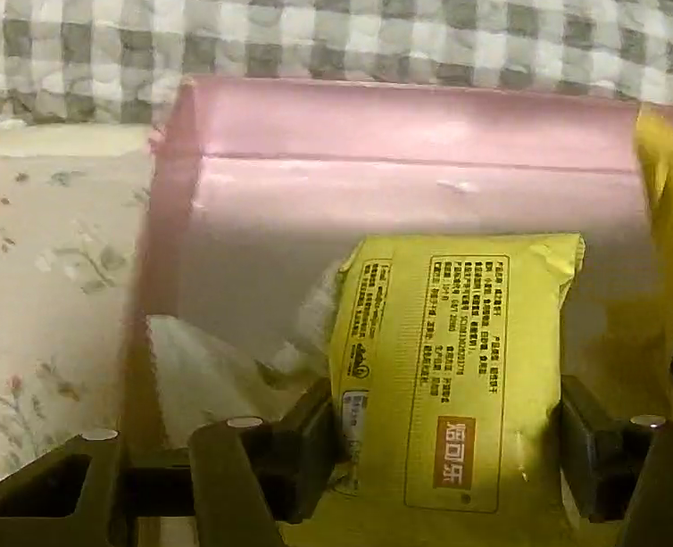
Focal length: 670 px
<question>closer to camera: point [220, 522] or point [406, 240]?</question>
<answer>Point [220, 522] is nearer.</answer>
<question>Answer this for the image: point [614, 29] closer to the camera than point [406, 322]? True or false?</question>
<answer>False.</answer>
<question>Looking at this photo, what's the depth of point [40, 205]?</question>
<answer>That's 27.3cm.</answer>
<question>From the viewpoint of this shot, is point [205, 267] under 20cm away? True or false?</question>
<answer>False.</answer>
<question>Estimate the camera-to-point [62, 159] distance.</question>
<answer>Roughly 28.9cm.</answer>
